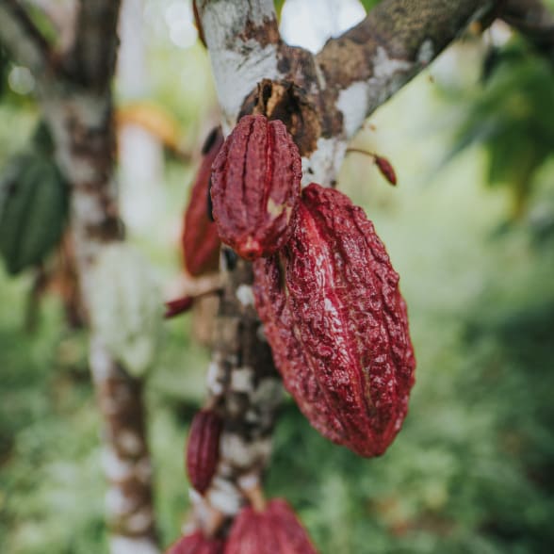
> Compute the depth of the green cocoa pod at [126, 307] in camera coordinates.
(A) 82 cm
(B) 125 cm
(A) 82 cm
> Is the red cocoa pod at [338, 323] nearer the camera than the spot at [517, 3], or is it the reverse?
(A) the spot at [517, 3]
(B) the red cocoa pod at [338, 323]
(B) the red cocoa pod at [338, 323]
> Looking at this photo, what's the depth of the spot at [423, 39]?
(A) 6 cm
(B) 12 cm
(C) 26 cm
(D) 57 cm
(D) 57 cm
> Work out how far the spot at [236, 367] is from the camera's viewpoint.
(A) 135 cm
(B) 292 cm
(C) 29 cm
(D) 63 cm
(D) 63 cm
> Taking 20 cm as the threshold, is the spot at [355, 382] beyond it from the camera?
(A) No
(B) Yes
(B) Yes
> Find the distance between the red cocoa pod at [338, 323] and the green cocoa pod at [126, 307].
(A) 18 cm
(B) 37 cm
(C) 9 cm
(B) 37 cm
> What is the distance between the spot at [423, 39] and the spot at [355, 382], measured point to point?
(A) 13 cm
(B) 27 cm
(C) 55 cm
(B) 27 cm
